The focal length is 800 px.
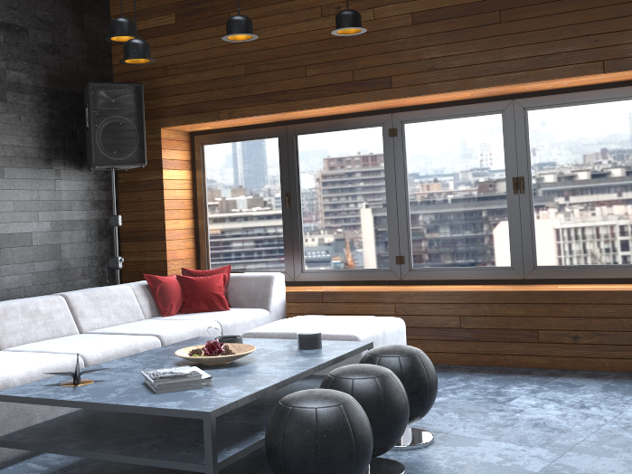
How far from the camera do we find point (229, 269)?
6.43 meters

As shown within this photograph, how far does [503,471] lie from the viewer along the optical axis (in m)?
3.48

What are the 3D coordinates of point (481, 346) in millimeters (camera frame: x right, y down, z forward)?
(1164, 771, 5783)

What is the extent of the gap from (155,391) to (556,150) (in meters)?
3.84

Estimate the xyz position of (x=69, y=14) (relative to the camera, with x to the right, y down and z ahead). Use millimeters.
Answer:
(-2089, -1885, 6601)

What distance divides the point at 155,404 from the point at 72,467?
3.25 feet

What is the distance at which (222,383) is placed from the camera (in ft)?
11.2

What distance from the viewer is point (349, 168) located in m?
6.67

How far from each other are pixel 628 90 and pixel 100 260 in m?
4.40

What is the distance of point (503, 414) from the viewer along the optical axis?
442 centimetres

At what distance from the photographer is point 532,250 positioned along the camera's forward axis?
6050 mm

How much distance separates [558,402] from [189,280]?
2.82 m

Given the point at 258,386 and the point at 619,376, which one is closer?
the point at 258,386

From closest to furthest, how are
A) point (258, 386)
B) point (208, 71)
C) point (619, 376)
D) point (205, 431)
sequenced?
point (205, 431), point (258, 386), point (619, 376), point (208, 71)

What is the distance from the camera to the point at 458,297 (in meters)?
5.84

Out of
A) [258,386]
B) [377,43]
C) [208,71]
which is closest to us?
[258,386]

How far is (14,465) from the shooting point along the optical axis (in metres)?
3.82

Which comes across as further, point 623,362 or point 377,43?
point 377,43

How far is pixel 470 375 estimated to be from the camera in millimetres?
5474

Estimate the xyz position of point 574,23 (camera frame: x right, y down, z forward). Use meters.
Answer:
(1.73, -1.43, 5.41)

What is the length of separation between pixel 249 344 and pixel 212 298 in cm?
168

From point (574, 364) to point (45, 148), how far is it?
427 centimetres

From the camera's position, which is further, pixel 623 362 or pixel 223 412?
pixel 623 362
